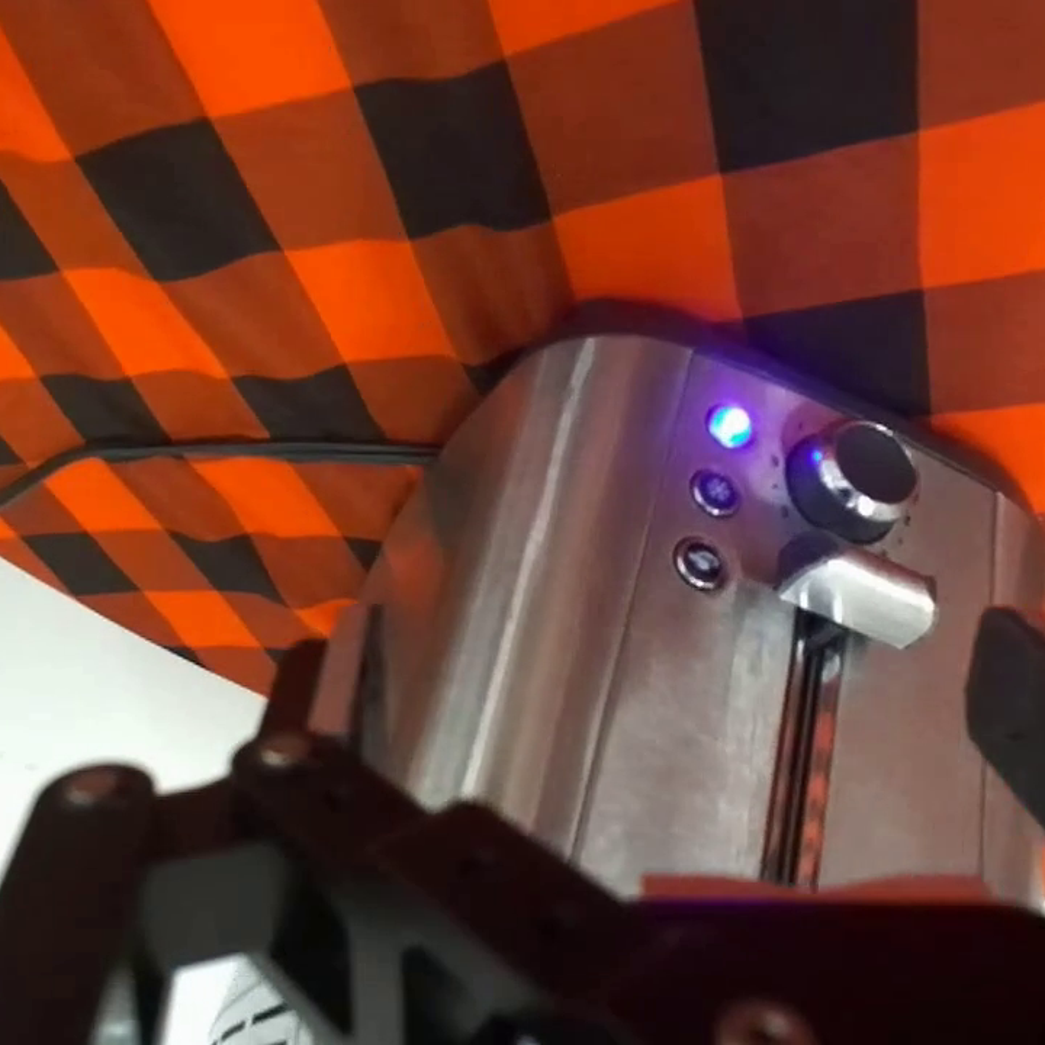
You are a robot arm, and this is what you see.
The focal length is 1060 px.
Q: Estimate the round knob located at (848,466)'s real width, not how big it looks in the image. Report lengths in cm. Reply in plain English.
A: In reality, the round knob located at (848,466) is 2.5 centimeters wide.
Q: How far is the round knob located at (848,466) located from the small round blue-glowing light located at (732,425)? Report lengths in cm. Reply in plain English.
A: The actual distance between the round knob located at (848,466) and the small round blue-glowing light located at (732,425) is close to 2.5 centimeters.
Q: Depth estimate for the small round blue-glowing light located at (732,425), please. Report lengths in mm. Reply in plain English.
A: The camera sees the small round blue-glowing light located at (732,425) at a depth of 224 millimeters.
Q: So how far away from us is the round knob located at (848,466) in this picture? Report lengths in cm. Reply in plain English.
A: The round knob located at (848,466) lies at roughly 21.1 centimeters from the camera.
